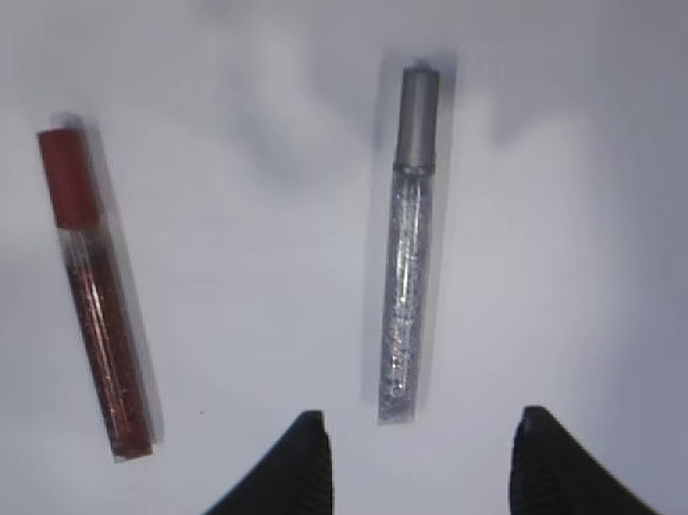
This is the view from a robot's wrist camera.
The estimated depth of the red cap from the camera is 8.4 inches.
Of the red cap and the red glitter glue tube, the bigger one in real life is the red glitter glue tube.
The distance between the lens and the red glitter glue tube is 8.9 inches.
